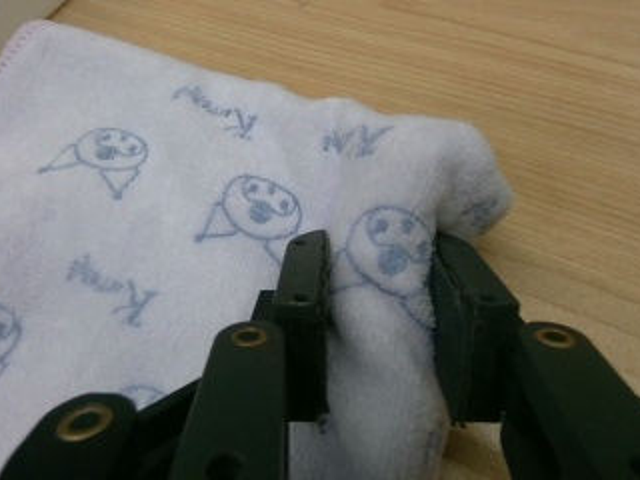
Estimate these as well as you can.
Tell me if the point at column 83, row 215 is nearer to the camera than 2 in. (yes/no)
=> No
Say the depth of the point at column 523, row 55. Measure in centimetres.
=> 15.3
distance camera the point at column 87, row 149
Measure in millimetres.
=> 112
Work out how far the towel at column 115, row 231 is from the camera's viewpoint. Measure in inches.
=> 3.9
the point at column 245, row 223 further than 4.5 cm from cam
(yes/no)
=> Yes
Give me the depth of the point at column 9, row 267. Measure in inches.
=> 3.9
